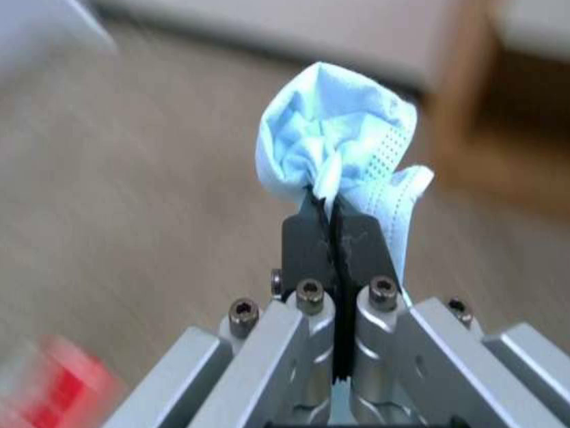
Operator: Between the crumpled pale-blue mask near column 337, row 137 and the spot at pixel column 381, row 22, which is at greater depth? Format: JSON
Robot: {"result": "spot at pixel column 381, row 22"}
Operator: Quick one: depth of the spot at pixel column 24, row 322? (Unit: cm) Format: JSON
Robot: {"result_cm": 54.1}
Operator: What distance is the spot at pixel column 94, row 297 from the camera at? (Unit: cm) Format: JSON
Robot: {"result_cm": 57.1}
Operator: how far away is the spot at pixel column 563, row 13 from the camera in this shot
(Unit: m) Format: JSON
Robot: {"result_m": 0.490}
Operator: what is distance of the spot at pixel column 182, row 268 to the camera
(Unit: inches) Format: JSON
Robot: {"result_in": 24.4}
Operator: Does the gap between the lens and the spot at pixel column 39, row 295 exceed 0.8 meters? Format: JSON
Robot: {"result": false}
